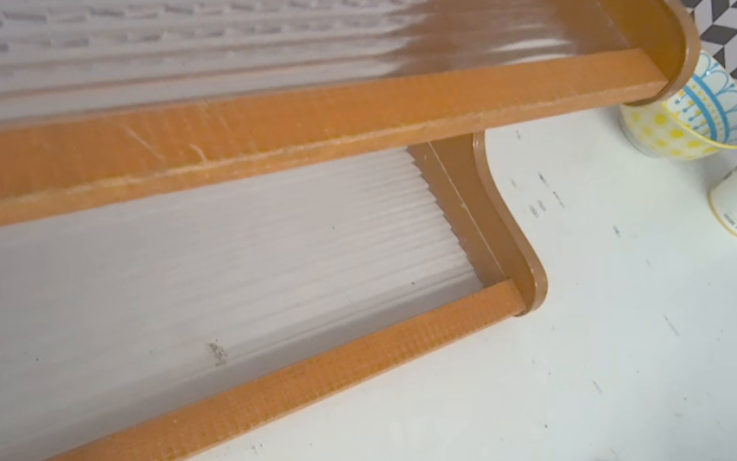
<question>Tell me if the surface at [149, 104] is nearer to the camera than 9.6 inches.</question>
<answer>yes</answer>
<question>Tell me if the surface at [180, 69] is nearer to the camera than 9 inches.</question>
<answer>yes</answer>
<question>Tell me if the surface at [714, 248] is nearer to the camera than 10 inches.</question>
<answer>no</answer>
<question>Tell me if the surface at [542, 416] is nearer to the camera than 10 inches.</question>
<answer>no</answer>
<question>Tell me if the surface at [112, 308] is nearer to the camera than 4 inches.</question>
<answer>no</answer>
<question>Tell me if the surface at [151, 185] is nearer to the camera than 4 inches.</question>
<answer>no</answer>
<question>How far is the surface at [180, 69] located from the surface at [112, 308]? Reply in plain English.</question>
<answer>The actual distance between the surface at [180, 69] and the surface at [112, 308] is close to 5.8 inches.</answer>
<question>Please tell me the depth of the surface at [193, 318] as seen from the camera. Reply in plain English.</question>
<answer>The camera sees the surface at [193, 318] at a depth of 11.2 inches.</answer>
